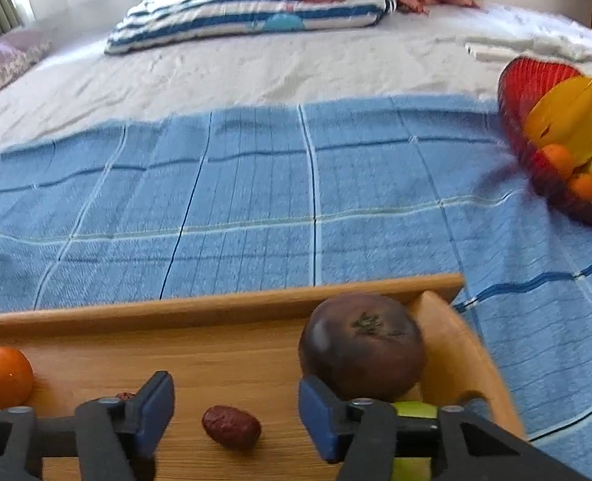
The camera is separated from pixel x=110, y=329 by 24.8 cm.
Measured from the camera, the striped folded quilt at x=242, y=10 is 84.0 cm away.
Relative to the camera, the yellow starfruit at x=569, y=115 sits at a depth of 33.0 cm.
